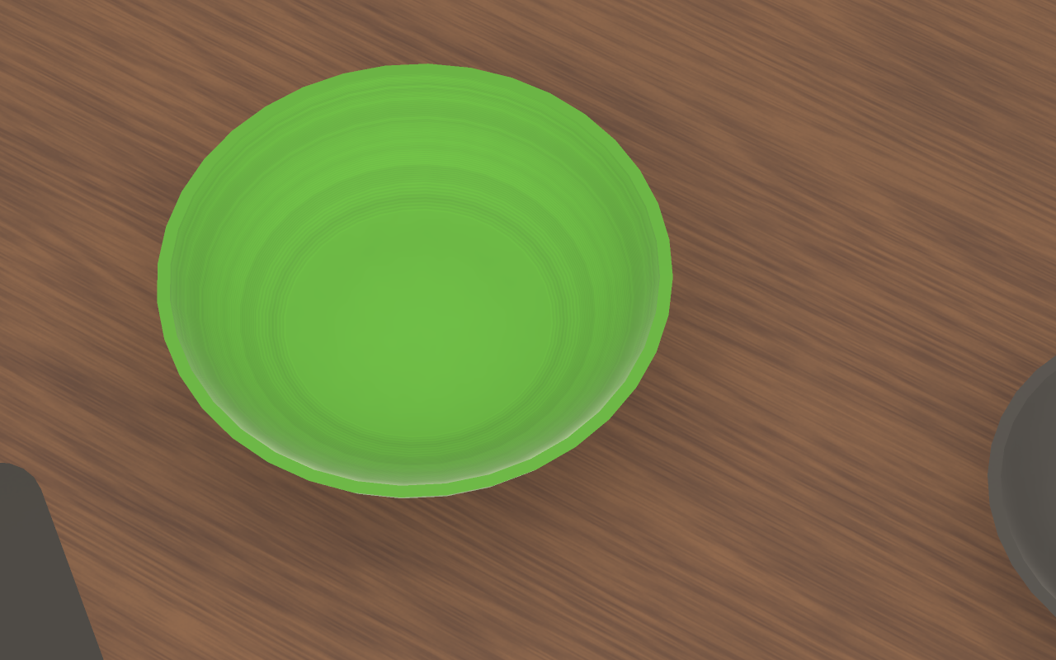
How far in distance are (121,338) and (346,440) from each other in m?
0.064

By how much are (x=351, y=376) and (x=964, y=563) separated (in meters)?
0.150

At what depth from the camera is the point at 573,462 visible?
673 mm

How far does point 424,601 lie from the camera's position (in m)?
0.654

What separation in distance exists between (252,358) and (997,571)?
0.592 feet

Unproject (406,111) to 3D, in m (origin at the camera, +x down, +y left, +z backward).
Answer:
(-0.054, 0.030, -0.704)

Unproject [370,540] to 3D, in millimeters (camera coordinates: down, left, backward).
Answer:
(49, 36, -662)

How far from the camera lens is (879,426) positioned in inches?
26.66

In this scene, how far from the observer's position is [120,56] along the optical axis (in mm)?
736

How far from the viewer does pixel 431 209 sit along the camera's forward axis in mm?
705

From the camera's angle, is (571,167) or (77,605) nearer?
(77,605)

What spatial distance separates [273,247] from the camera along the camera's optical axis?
0.696 meters

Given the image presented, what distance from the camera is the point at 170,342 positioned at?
0.660 metres

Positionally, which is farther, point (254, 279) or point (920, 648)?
point (254, 279)

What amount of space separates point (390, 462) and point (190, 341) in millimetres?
54

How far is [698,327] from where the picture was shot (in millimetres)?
692

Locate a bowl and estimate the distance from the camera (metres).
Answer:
[414,280], 0.695 metres
